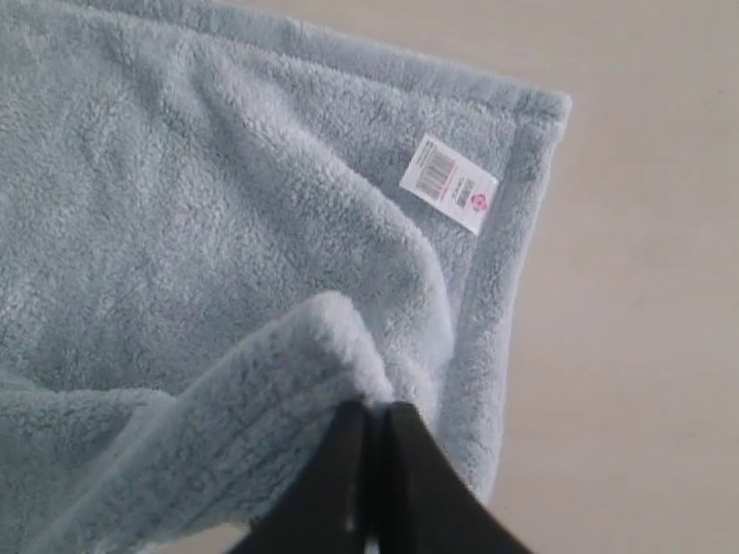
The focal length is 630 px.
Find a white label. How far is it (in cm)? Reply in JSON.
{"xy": [449, 184], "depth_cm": 31.8}
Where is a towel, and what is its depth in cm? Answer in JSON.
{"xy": [165, 232], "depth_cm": 29.9}
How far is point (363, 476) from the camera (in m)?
0.09
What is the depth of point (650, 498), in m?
0.29
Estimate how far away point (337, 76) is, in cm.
32.6
